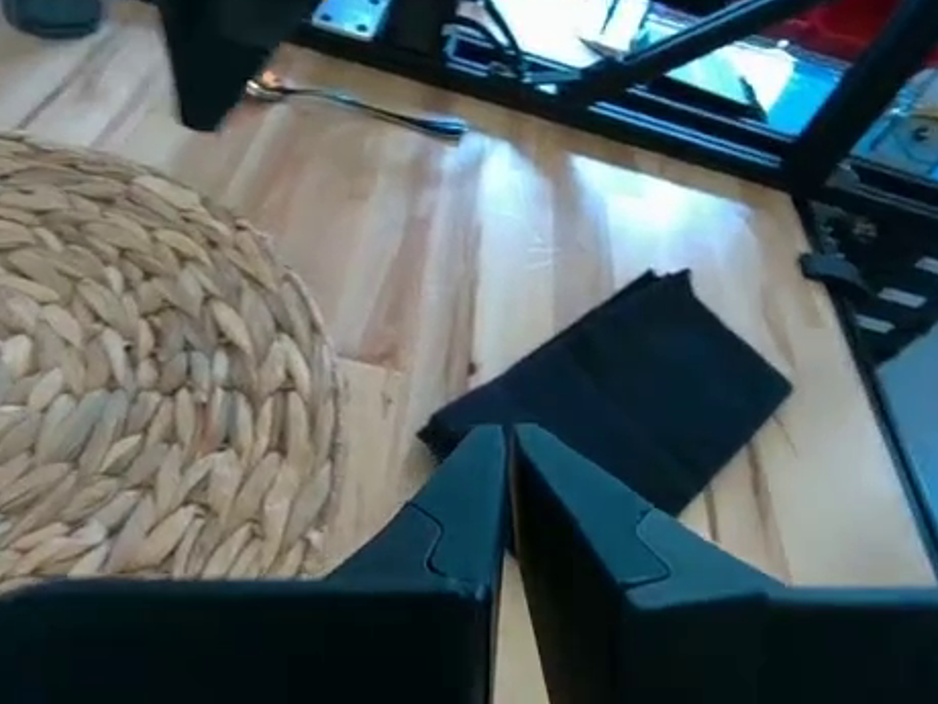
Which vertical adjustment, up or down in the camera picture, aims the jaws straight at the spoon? up
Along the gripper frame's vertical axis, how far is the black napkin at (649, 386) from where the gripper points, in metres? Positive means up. -0.103
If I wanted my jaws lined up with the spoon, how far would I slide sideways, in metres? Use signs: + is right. -0.014
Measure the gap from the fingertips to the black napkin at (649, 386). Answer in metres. 0.301
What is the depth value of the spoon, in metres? 0.514
